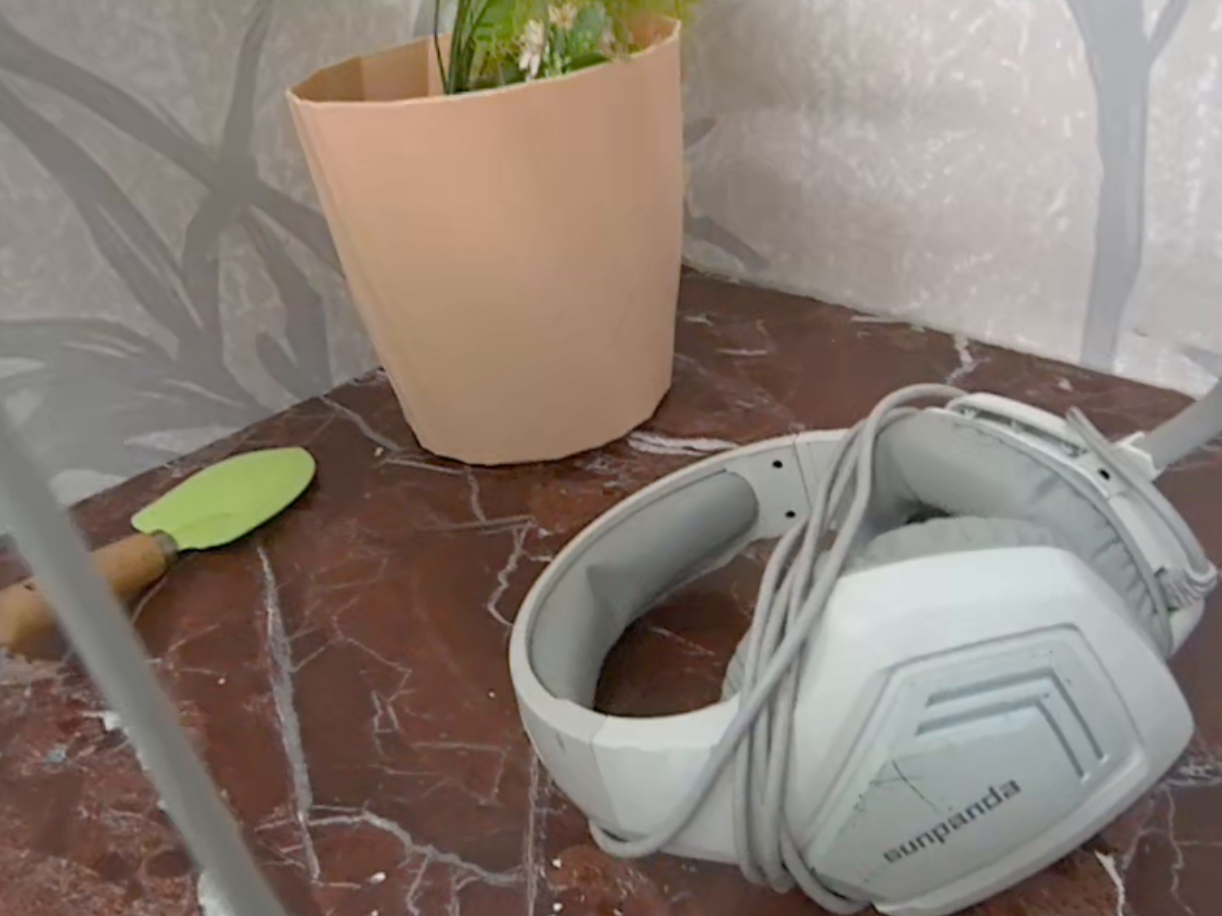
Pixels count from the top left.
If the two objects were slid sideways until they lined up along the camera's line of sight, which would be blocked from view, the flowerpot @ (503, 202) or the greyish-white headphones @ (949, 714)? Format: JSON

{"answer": "the flowerpot"}

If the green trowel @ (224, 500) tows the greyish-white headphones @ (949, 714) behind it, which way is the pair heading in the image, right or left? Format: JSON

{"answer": "left"}

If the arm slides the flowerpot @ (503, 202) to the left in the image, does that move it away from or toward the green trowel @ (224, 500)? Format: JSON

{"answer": "toward"}

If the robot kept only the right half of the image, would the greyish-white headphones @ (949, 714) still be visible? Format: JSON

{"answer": "yes"}

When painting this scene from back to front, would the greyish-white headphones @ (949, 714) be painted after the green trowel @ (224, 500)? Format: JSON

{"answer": "yes"}

